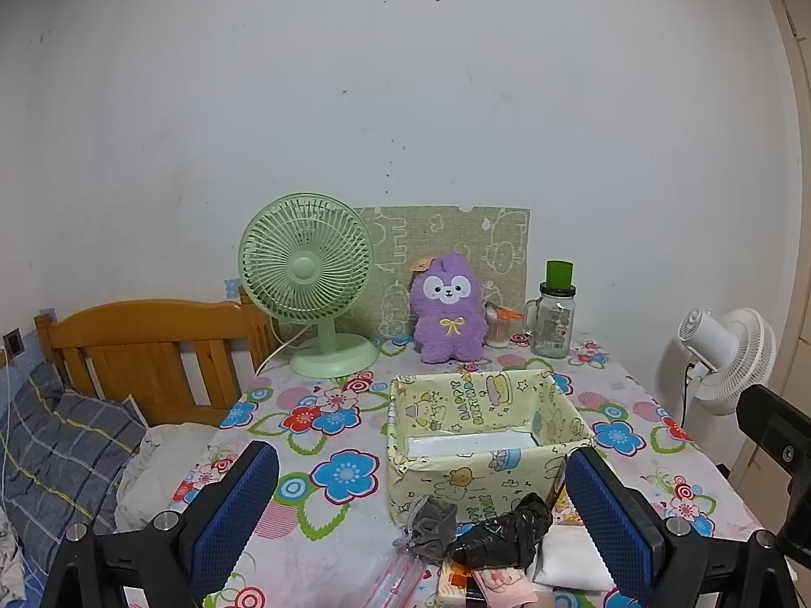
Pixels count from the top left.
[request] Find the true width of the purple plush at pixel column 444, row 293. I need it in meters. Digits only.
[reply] 0.127
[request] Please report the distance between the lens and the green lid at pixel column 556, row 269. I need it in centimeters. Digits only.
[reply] 63.8
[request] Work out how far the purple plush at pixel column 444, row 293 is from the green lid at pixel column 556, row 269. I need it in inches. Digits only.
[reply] 8.6
